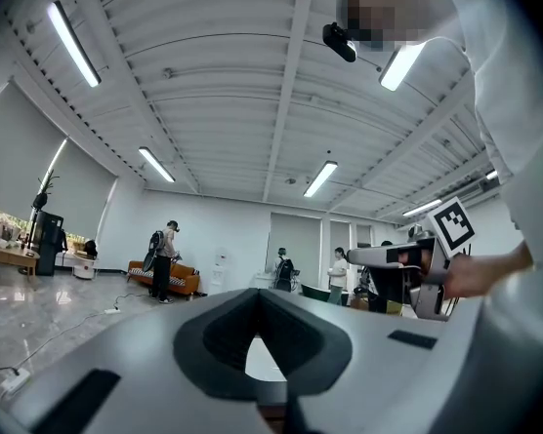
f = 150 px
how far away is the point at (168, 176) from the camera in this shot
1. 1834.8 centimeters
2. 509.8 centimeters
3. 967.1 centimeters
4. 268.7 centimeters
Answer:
4
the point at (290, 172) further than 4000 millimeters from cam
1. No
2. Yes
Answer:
1
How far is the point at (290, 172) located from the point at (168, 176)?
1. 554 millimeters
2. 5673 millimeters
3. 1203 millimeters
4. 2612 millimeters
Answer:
4
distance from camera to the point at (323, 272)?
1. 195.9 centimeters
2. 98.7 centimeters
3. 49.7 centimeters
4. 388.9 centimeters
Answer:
4
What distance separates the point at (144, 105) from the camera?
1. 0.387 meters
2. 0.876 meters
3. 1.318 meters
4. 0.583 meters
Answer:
3
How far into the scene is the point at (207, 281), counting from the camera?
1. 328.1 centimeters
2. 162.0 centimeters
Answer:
1
